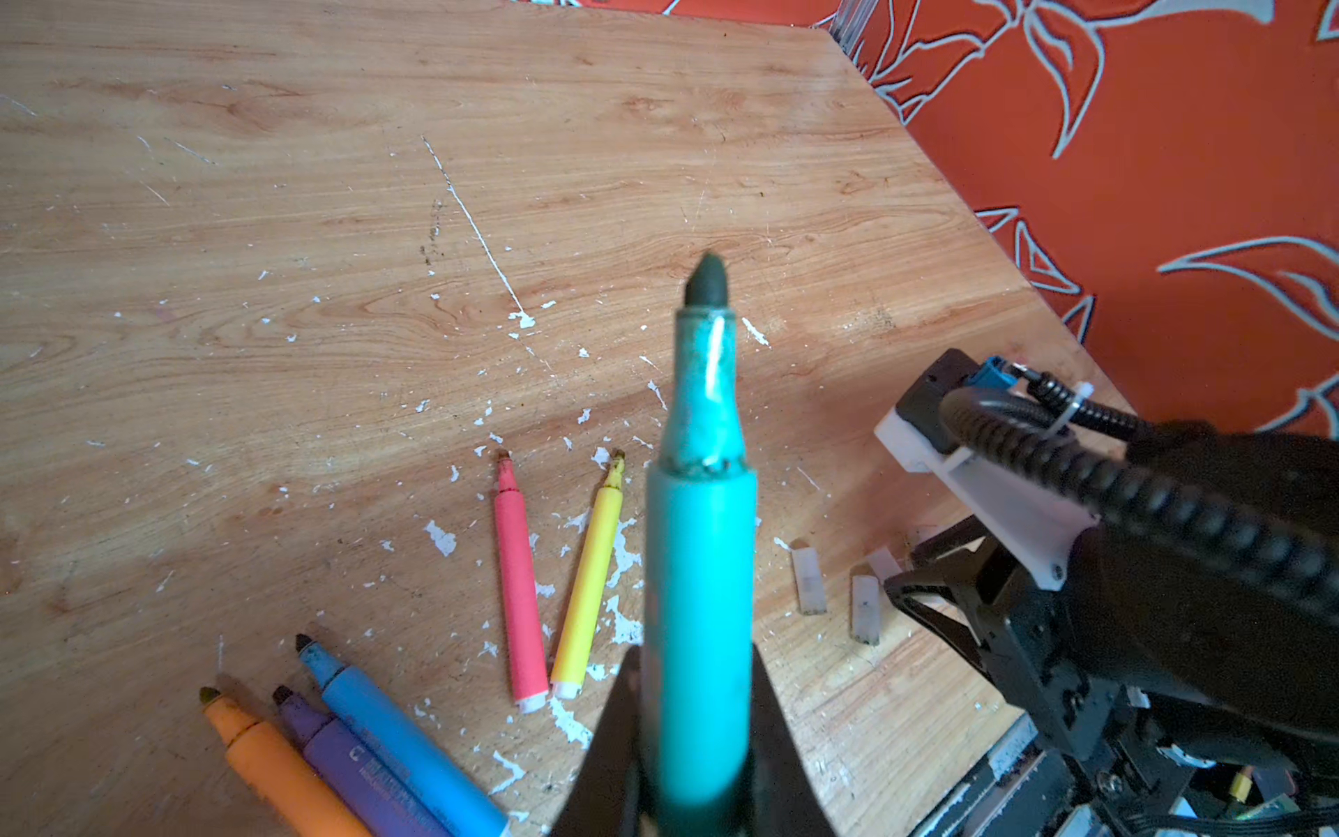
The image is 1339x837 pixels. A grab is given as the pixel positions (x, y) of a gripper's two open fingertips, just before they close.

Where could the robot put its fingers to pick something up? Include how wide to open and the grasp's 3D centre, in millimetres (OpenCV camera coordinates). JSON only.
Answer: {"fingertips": [[476, 574], [631, 564]], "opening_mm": 81, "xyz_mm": [-66, 84, 253]}

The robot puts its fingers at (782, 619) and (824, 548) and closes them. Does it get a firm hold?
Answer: No

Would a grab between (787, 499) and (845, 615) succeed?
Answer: No

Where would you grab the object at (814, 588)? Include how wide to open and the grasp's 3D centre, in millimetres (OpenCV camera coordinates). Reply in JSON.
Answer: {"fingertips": [[777, 583], [829, 580]], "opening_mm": 37, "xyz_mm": [76, 104, 291]}

